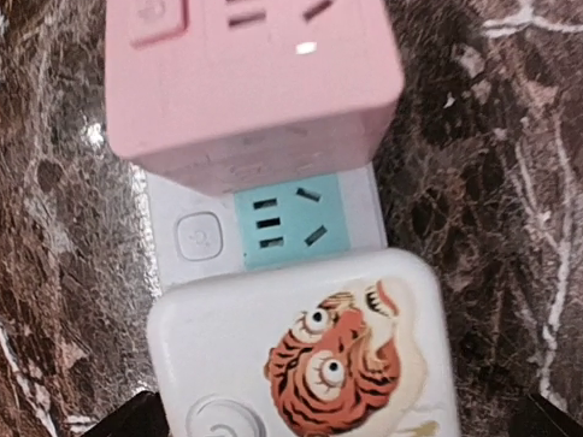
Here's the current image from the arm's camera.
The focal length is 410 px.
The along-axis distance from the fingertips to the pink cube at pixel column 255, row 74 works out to 15 millimeters.
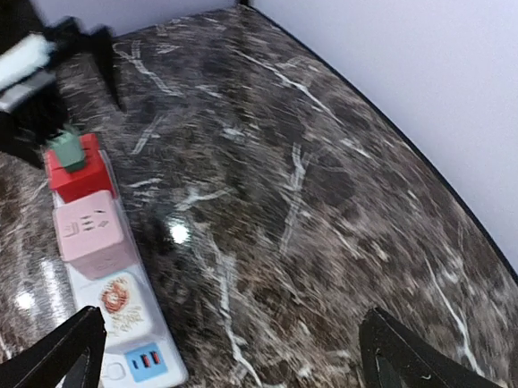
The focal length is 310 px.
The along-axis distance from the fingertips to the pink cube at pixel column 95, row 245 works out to 130 millimeters.
